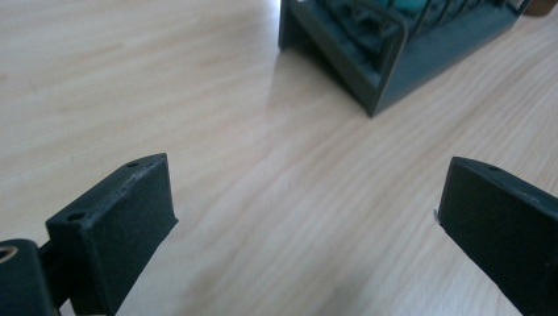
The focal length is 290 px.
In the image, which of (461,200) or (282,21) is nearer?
(461,200)

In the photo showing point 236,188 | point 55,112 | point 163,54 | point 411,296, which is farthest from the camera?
point 163,54

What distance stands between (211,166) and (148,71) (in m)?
0.097

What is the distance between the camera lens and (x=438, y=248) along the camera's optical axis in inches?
5.39

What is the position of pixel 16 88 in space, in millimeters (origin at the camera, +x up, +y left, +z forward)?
(44, 166, 180)

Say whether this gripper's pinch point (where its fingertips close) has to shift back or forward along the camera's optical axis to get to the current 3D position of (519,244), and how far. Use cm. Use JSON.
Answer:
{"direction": "back", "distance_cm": 4.8}

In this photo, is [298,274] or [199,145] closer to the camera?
[298,274]

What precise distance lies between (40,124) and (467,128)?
26.5 cm

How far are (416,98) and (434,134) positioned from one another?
3.6 cm

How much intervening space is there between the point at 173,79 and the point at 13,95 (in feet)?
0.311

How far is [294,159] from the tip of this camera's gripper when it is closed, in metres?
0.050

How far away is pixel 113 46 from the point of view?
216 millimetres

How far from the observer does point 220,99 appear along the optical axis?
18.6 centimetres

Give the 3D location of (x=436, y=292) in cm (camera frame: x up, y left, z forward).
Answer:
(-5.9, -6.9, 12.4)

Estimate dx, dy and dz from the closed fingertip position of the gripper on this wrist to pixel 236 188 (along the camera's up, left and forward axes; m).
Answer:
(-0.008, 0.032, 0.035)

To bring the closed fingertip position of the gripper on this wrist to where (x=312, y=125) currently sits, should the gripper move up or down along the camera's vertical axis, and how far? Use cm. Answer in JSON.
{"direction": "up", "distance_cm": 2.8}

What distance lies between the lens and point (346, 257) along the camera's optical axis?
0.132 metres

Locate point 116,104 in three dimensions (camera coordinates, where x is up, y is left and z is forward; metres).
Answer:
(0.033, 0.102, 0.177)

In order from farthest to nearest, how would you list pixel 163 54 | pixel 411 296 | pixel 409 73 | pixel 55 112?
pixel 163 54 → pixel 409 73 → pixel 55 112 → pixel 411 296

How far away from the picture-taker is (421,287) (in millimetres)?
125

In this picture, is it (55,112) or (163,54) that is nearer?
(55,112)

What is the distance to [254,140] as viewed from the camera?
0.553 ft

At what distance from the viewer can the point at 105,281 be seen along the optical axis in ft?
0.200

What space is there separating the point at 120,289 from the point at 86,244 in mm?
17

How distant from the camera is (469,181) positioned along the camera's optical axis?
7.8cm

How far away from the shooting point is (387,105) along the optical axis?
189 mm

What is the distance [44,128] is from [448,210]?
0.666 feet
